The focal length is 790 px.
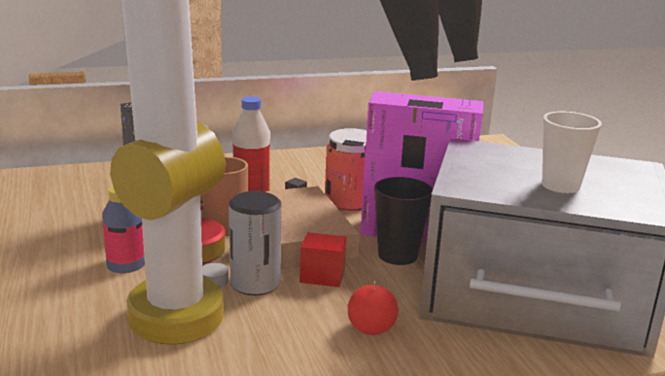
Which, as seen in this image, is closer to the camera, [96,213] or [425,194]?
[425,194]

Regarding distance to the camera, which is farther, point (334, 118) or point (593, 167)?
point (334, 118)

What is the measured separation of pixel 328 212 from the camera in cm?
116.0

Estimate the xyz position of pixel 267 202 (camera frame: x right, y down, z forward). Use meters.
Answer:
(-0.081, 0.018, 0.986)

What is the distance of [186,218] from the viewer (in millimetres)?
874

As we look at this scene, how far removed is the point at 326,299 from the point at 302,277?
51 mm

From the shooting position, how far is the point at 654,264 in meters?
0.866

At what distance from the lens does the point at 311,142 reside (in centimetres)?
160.1

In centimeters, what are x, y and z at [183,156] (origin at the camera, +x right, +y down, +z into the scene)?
(-15.9, -3.3, 84.1)

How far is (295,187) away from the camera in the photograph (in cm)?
128.4

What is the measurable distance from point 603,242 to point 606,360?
148 millimetres

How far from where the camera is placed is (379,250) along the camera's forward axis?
1.113 metres

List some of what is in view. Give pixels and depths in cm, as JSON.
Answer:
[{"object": "jar", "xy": [345, 168], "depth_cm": 122.9}, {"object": "cup", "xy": [401, 218], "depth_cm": 106.5}, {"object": "cap", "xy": [216, 273], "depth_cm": 102.6}, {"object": "bottle", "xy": [253, 144], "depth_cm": 120.6}]

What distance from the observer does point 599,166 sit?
1017 mm

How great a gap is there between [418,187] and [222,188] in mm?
281

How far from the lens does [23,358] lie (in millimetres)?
873

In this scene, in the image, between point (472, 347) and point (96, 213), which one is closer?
point (472, 347)

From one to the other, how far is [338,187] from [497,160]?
30.5cm
